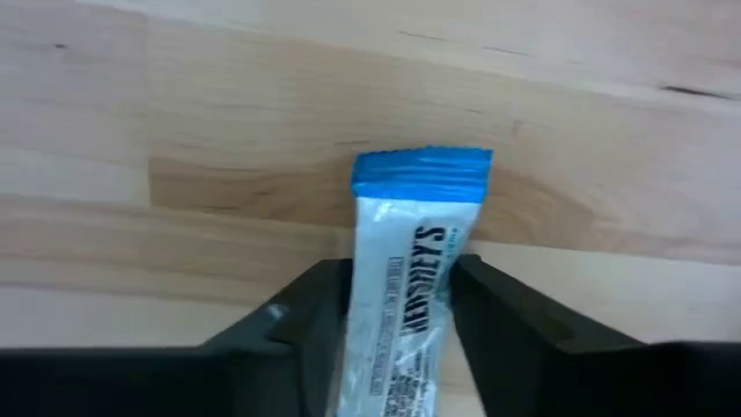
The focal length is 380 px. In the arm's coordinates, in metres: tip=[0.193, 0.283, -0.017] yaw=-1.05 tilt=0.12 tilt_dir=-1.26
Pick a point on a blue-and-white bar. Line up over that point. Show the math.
Blue-and-white bar: pixel (408, 278)
Spot straight below the gripper: (405, 270)
Gap right in the picture ≈ -0.004 m
Gap up in the picture ≈ 0.011 m (measured parallel to the ground, though from here the point appears below the landing spot)
Picture right, in the arm's axes = (cos(yaw), sin(yaw)) = (cos(-1.05), sin(-1.05)) = (0.498, -0.867)
Picture up, in the arm's axes = (-sin(yaw), cos(yaw)) = (0.867, 0.498)
Move = gap right · picture right + gap up · picture up = -0.004 · (0.498, -0.867) + 0.011 · (0.867, 0.498) = (0.008, 0.009) m
Goal = tip + move = (0.193, 0.283) + (0.008, 0.009) = (0.201, 0.292) m
Distance to move = √(0.008² + 0.009²) = 0.012 m
Lined up before moving (within 0.02 m)? 0.012 < 0.02, so yes
